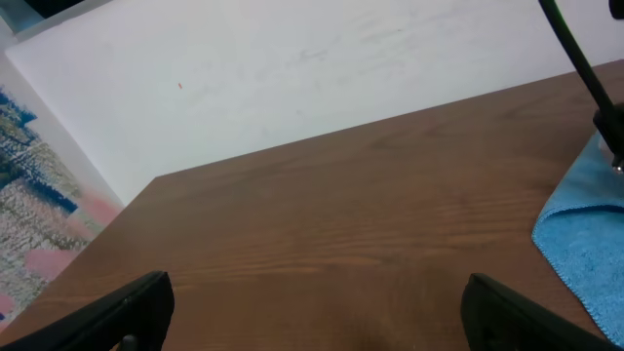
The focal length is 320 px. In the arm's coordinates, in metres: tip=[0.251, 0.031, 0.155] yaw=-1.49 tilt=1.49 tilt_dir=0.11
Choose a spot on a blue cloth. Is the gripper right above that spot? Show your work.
Blue cloth: at (579, 227)
Going straight down, the gripper lands: below the image
Offset right in the image: about 0.187 m
Offset up in the image: about 0.146 m
Image right, in the arm's axes = (cos(yaw), sin(yaw)) = (cos(-1.49), sin(-1.49)) = (0.081, -0.997)
Image up, in the arm's axes = (-sin(yaw), cos(yaw)) = (0.997, 0.081)
Move = offset right * image right + offset up * image up = 0.187 * (0.081, -0.997) + 0.146 * (0.997, 0.081) = (0.161, -0.175) m
New position = tip + move = (0.251, 0.031) + (0.161, -0.175) = (0.412, -0.144) m
Length of the move = sqrt(0.161^2 + (-0.175)^2) = 0.238 m
Lined up (within 0.02 m)? 0.238 >= 0.02, so no
